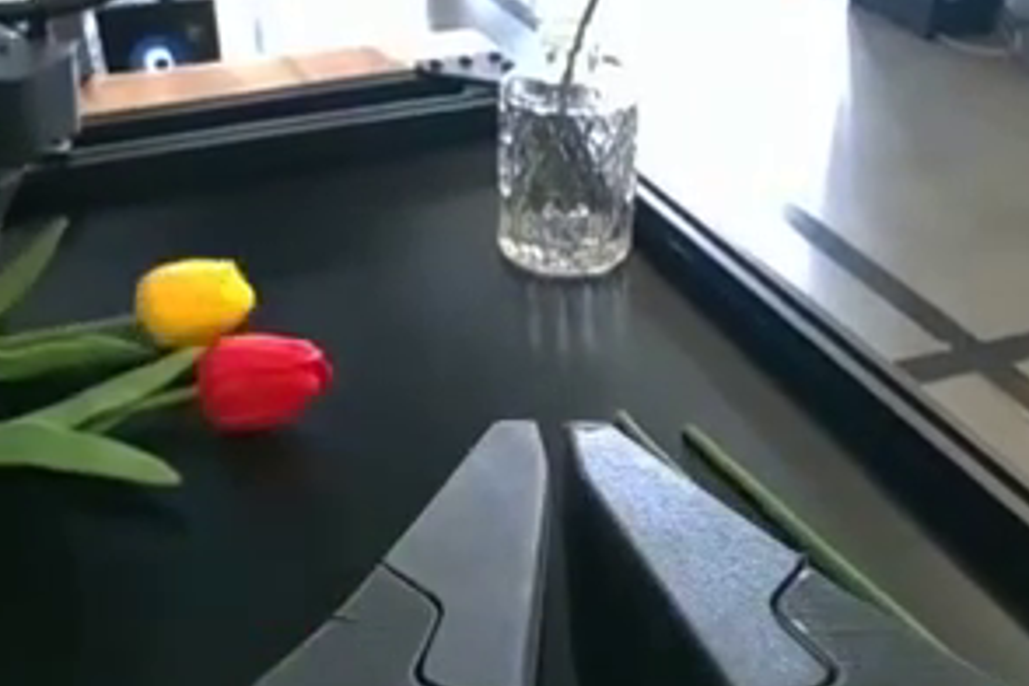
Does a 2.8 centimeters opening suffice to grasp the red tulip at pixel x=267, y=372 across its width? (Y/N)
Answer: N
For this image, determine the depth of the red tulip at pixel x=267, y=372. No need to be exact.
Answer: 41 centimeters
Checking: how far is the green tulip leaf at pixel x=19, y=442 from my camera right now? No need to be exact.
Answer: 40 centimeters
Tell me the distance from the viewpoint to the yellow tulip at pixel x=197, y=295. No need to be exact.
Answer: 45 centimeters
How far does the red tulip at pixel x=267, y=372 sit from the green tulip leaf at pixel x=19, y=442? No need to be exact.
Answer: 9 centimeters
